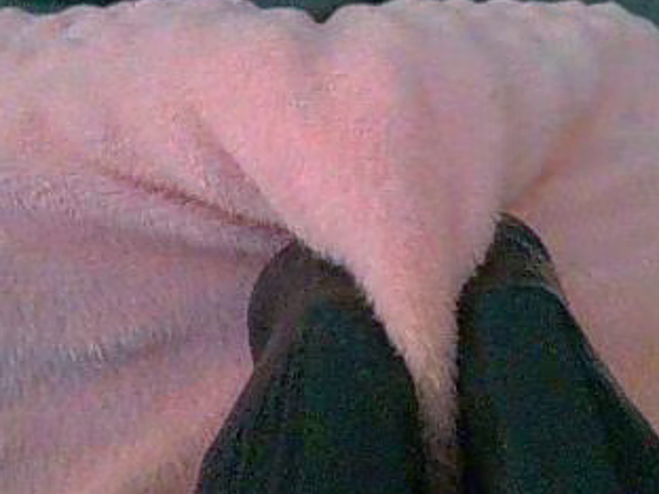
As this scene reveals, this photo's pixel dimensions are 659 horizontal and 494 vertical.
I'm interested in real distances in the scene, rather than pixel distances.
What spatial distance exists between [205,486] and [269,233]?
0.041 meters

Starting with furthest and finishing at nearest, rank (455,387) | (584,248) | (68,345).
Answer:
(584,248)
(68,345)
(455,387)

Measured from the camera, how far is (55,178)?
10.5 centimetres

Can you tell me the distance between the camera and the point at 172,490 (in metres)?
0.088

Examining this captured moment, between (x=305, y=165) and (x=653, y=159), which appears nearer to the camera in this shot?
(x=305, y=165)

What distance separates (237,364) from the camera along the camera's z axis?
0.099 metres

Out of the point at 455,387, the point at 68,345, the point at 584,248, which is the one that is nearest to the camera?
the point at 455,387

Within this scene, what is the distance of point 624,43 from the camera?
16.9 centimetres

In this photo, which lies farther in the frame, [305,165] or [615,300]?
[615,300]

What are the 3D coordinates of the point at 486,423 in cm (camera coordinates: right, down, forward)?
(1.2, 1.3, 6.5)

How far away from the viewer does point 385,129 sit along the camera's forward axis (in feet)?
0.288

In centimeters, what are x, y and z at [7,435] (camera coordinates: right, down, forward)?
(-3.4, 2.0, 9.1)

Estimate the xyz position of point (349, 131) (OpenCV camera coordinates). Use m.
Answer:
(0.002, -0.012, 0.088)

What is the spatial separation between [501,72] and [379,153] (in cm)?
5.0

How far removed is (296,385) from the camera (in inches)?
2.60

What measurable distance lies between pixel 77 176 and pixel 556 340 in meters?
0.064

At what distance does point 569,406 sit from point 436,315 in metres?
0.013

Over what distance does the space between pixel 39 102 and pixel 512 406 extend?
0.083 meters

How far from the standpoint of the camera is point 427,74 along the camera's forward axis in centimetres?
10.2

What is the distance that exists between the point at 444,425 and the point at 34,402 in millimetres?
48

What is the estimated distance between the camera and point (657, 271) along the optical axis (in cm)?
12.4

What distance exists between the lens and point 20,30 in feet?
0.508
